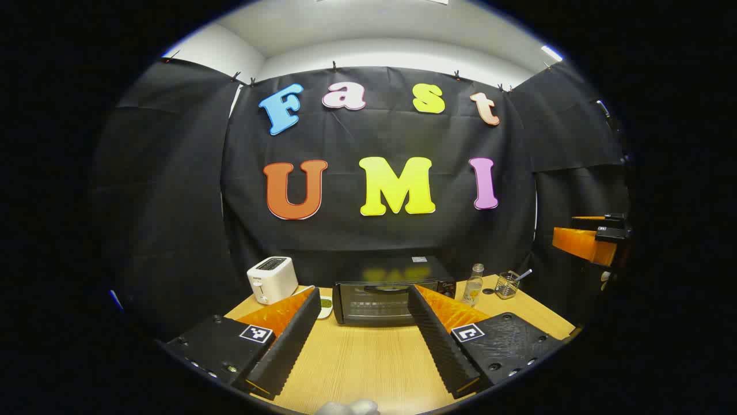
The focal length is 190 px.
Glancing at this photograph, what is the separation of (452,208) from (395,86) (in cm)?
78.9

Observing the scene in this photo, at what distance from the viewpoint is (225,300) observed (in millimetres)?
601

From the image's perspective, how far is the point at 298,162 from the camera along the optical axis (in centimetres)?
75.3

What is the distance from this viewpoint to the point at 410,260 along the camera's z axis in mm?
544

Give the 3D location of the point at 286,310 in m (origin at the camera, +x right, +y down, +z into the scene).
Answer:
(-0.053, 0.074, 0.097)

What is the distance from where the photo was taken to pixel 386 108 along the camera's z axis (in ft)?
2.52

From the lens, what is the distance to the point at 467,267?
766mm

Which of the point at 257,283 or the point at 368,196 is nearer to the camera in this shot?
the point at 257,283

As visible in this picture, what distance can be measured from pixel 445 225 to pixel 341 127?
0.69 m

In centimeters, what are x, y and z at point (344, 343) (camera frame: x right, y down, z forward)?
(-5.9, 39.1, 36.3)

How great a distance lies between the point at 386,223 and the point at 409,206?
0.13 m

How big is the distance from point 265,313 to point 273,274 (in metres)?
0.51

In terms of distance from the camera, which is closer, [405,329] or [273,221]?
[405,329]

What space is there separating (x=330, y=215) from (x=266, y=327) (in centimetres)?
69.2

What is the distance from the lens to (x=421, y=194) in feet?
2.54

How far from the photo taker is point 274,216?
738mm

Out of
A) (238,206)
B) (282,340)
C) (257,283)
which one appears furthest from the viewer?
(238,206)

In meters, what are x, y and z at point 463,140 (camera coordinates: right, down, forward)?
(0.485, -0.409, 0.769)

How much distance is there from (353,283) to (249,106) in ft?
3.47

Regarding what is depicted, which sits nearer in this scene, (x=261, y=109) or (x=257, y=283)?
(x=257, y=283)

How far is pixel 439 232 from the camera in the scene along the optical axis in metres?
0.77

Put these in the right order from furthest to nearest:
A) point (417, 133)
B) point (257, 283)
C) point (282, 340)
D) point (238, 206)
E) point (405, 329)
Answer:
point (417, 133)
point (238, 206)
point (257, 283)
point (405, 329)
point (282, 340)

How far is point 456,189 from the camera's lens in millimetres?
772
